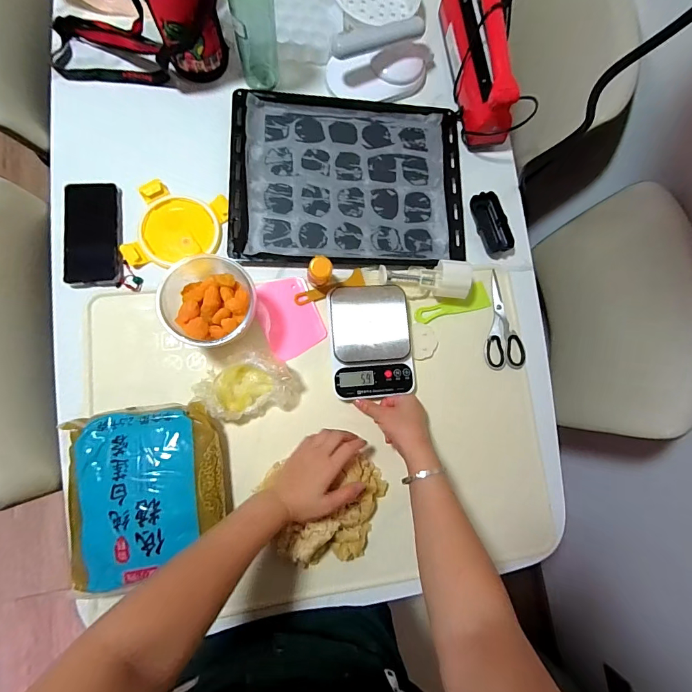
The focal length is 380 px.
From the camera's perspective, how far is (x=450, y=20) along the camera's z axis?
690 millimetres

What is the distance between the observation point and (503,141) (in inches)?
26.90

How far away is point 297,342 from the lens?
61.7cm

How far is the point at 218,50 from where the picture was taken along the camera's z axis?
24.96 inches

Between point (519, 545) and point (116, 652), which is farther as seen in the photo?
point (519, 545)

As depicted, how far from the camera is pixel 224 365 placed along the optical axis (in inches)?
22.46

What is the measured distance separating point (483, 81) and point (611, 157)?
1.236 ft

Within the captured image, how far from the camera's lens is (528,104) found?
0.642 m

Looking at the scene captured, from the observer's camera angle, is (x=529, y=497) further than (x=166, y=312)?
Yes

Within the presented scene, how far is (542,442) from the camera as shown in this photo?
2.074 feet

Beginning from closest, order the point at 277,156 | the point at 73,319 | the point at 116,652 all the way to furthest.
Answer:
the point at 116,652 → the point at 73,319 → the point at 277,156

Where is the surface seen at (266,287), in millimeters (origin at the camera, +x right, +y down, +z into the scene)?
(-126, -93, 618)

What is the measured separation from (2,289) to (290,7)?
2.136 ft

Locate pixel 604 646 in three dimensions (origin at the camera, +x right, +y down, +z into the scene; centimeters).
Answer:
(70.4, 81.8, 101.0)

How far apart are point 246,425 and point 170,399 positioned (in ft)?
0.396

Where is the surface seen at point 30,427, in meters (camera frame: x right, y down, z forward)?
(-0.462, 0.120, 0.584)

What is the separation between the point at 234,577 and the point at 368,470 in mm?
241

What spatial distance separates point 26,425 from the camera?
1.909 ft

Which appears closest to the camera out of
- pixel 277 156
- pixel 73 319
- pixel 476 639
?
pixel 476 639

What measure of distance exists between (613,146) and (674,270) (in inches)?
13.07

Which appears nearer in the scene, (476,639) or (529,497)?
(476,639)

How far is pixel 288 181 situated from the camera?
659 millimetres

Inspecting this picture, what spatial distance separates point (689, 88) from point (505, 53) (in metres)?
0.375
